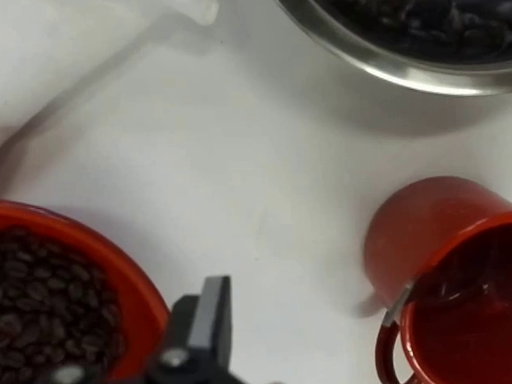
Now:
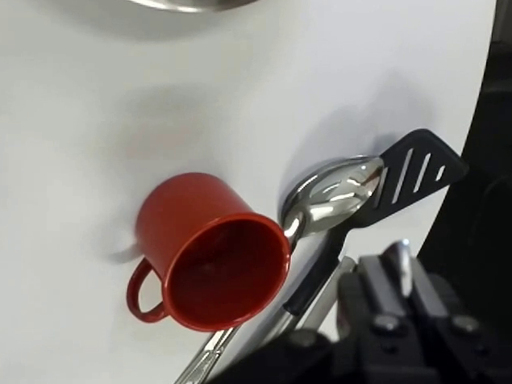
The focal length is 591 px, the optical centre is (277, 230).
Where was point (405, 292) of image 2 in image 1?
on the gripper
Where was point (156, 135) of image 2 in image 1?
hidden
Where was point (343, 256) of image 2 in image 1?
out of view
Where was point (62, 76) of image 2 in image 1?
[327, 185]
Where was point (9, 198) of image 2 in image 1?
[270, 327]
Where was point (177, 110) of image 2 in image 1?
hidden
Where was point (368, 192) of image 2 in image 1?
out of view
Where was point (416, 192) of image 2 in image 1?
out of view
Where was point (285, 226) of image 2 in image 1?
out of view
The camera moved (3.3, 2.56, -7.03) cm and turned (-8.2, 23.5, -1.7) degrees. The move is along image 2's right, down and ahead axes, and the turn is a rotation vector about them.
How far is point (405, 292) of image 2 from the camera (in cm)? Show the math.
Same point in image 1: it moves with the camera, so can't triangulate
Depth by eye ≈ 14.8 cm
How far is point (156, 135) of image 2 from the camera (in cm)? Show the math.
Same point in image 1: hidden, so can't triangulate
Depth by eye ≈ 39.5 cm
